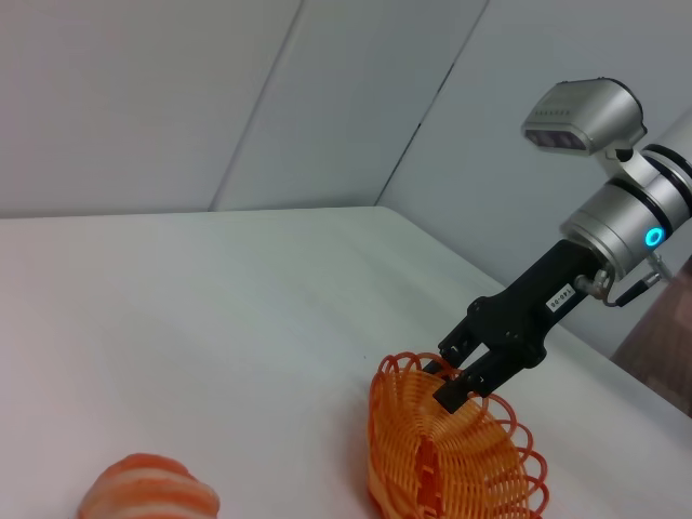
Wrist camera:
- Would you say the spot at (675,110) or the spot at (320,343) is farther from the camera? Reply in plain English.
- Looks like the spot at (675,110).
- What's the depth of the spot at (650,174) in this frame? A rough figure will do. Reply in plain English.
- Depth: 415 mm.
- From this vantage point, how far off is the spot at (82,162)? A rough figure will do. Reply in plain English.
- I'd estimate 504 mm.
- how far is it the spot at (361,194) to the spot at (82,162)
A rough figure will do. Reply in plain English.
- Approximately 492 mm.
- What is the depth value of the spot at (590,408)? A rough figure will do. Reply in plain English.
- Looks like 693 mm.
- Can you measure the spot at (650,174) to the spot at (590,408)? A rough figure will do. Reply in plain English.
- About 353 mm, straight-line.
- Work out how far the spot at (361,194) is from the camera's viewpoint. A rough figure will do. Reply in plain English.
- Somewhere near 939 mm.
